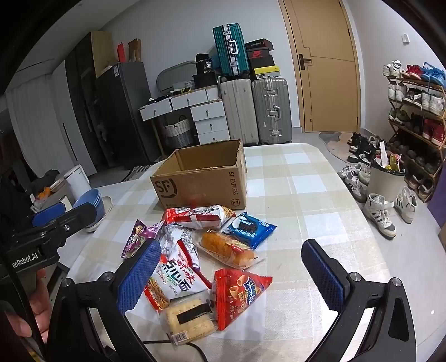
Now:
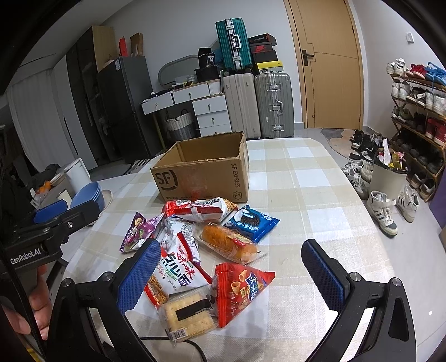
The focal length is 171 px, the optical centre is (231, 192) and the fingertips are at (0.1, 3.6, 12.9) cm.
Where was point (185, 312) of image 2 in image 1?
[186, 316]
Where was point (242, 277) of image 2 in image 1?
[240, 282]
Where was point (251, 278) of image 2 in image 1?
[249, 283]
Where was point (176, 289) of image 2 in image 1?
[177, 294]
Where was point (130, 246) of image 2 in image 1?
[131, 253]
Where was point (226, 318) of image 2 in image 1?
[225, 321]
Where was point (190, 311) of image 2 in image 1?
[190, 315]
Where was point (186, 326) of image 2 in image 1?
[186, 330]
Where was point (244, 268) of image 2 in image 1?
[242, 274]
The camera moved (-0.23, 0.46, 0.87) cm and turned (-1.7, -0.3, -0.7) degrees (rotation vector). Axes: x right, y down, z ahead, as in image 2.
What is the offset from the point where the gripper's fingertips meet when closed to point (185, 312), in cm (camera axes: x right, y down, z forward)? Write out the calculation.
Match in image 1: (186, 316)
Lens distortion: too large to triangulate
Depth ≈ 17.9 cm
Right of the camera ≈ -6.0 cm
Down from the camera ≈ 15.9 cm
Offset = (right, down, depth) - fingertips = (-6.0, 15.9, 17.9) - (0.1, 3.6, 12.9) = (-6.1, 12.3, 5.0) cm
Is that point where the fingertips would close? no
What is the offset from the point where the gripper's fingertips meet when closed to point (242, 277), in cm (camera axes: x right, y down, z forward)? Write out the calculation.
Match in image 1: (240, 282)
Lens distortion: too large to triangulate
Depth ≈ 17.6 cm
Right of the camera ≈ 1.3 cm
Down from the camera ≈ 9.6 cm
Offset = (right, down, depth) - fingertips = (1.3, 9.6, 17.6) - (0.1, 3.6, 12.9) = (1.2, 6.0, 4.7) cm
Is that point where the fingertips would close? no
